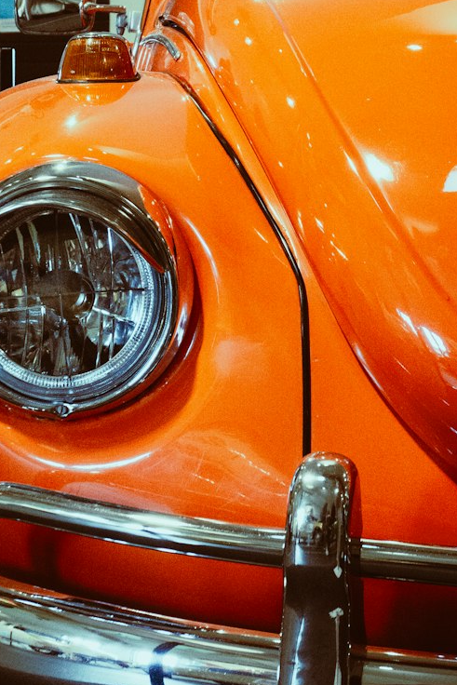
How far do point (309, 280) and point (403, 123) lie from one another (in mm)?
184

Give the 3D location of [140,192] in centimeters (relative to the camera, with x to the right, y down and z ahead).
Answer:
(-9, -15, 102)

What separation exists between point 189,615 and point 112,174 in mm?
435

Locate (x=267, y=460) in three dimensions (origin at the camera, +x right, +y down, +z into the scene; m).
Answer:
(0.04, 0.11, 0.99)

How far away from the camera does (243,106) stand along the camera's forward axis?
1107 mm

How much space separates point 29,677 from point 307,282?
17.6 inches

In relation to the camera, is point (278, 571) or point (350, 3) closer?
point (278, 571)

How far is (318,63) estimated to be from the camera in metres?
1.09

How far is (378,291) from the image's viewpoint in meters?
0.98

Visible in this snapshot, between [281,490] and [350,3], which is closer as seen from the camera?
[281,490]

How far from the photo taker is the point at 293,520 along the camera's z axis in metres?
0.89

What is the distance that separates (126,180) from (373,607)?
47cm

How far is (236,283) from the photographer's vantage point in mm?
1022

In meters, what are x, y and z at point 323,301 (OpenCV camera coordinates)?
(0.09, -0.04, 1.01)

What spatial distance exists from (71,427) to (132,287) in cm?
15

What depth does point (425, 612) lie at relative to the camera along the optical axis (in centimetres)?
96

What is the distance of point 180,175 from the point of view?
1.06 metres

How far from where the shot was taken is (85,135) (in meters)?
1.08

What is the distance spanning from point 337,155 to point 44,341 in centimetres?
34

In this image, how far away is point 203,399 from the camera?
1.01m
